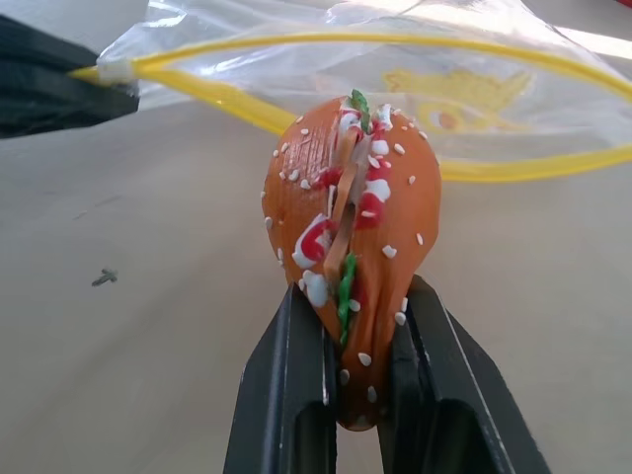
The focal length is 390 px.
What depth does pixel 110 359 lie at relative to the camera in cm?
11.9

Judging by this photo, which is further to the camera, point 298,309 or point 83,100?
point 83,100

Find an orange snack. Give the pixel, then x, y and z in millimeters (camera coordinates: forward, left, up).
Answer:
(350, 247), at (67, -7, -2)

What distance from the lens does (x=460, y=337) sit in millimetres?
65

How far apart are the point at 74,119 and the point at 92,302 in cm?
6.1

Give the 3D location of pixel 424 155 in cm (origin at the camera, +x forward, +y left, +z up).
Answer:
(8.1, -2.4, 1.7)

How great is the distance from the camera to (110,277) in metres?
0.14

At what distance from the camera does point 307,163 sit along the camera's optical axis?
7.9cm

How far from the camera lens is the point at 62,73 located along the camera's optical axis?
11.5cm

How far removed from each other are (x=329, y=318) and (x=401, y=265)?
0.01 metres

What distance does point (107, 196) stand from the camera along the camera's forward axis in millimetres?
161

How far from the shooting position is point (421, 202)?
0.07 m

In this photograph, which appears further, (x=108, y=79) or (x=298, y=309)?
(x=108, y=79)

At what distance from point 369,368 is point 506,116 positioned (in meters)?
0.16

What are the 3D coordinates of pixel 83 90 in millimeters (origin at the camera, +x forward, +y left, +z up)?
(119, 71, 46)

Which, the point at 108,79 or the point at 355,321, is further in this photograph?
the point at 108,79

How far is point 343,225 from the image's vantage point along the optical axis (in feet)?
0.23

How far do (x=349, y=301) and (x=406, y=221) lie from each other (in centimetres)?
1.8
